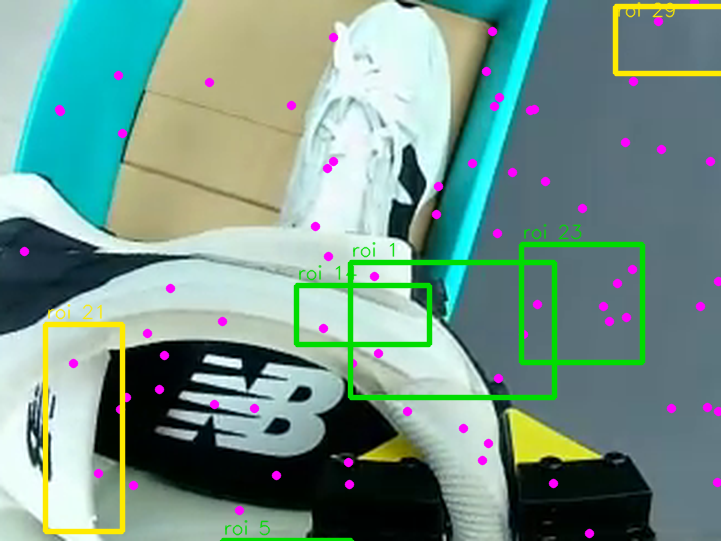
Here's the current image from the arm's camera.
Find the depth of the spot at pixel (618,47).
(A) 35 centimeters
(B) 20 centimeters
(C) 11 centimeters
(A)

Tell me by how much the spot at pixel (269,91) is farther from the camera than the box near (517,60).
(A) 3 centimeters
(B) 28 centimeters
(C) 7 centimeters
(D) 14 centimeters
(D)

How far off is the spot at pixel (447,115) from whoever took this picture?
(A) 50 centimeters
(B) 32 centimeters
(B)

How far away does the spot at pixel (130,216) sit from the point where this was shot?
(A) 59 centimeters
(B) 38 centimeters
(B)

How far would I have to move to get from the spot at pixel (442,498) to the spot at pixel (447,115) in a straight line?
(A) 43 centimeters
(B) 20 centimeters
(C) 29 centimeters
(C)

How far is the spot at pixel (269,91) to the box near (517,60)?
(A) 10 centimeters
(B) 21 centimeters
(B)

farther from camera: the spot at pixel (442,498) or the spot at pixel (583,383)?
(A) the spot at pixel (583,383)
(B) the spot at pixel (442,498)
(A)

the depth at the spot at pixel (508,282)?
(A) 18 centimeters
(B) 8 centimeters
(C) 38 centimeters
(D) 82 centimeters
(C)

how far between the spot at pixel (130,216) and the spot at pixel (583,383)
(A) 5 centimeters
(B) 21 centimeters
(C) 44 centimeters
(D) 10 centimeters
(C)

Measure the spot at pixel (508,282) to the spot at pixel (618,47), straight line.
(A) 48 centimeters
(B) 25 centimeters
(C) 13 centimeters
(B)

